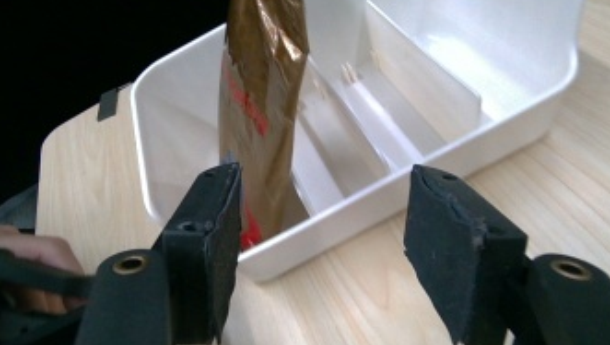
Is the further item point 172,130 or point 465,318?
point 172,130

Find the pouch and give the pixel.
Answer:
[264,82]

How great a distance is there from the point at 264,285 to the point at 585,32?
28.3cm

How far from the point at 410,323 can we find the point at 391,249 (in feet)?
0.138

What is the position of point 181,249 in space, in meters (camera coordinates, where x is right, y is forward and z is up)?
(-0.022, 0.069, -0.014)

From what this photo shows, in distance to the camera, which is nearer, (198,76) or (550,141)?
(550,141)

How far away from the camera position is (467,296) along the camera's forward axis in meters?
0.076

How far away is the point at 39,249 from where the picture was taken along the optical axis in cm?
18.6

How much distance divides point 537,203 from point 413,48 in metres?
0.113

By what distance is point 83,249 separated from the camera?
0.318 m

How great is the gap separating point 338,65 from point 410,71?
6.9cm

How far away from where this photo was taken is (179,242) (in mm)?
69

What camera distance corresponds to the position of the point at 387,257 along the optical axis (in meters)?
0.236

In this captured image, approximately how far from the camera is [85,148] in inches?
15.65

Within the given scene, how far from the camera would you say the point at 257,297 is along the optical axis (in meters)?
0.247

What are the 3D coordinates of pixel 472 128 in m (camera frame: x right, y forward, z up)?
(0.091, 0.222, 0.024)

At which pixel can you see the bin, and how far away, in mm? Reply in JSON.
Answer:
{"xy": [529, 82], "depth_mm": 259}

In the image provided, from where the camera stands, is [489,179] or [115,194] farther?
[115,194]

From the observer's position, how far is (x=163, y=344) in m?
0.052
